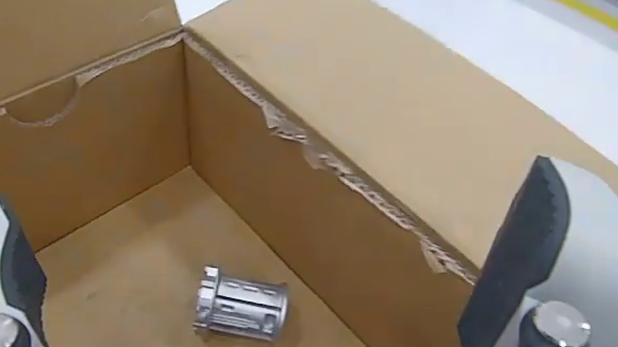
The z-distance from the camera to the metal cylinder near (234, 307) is 36.4 centimeters.
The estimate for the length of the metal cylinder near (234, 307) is 6.5 centimeters.
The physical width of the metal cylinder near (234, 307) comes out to 3.8 centimeters.
